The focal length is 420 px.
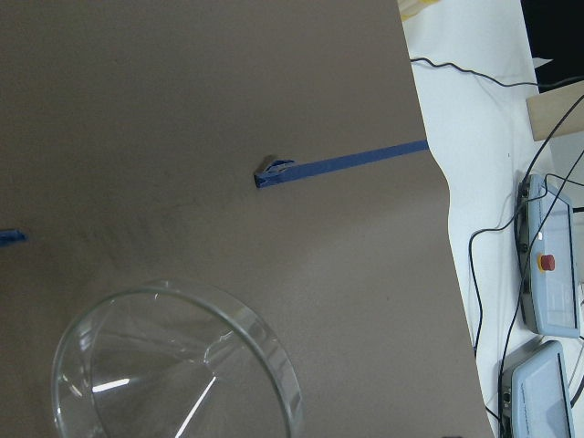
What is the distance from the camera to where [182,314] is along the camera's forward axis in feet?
0.779

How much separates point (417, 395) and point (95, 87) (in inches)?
13.62

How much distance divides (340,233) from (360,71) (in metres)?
0.147

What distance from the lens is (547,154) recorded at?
3.076ft

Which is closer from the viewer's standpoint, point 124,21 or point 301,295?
point 124,21

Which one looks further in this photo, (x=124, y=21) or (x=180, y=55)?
(x=180, y=55)

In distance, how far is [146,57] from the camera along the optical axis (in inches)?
9.53

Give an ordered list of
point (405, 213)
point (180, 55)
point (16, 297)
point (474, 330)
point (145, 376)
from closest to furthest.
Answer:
point (16, 297), point (145, 376), point (180, 55), point (405, 213), point (474, 330)

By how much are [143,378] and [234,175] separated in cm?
12.9

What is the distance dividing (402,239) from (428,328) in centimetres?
8.8

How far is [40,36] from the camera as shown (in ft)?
0.680

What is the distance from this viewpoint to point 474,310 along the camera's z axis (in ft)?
2.179

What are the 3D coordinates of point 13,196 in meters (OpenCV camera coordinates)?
(-0.127, -0.011, 0.193)

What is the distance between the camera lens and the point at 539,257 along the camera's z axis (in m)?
0.765

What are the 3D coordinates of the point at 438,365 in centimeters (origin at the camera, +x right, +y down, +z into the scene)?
(13.8, 13.6, 40.1)

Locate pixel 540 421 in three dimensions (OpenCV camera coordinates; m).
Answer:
(0.423, 0.340, 0.719)

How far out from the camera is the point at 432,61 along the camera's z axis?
2.147 feet

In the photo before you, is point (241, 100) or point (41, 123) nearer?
point (41, 123)

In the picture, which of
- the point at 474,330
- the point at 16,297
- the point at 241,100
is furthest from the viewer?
the point at 474,330

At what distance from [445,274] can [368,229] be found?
123mm

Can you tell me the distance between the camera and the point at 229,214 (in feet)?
0.877

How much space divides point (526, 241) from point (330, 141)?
596mm

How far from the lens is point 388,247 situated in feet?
1.217
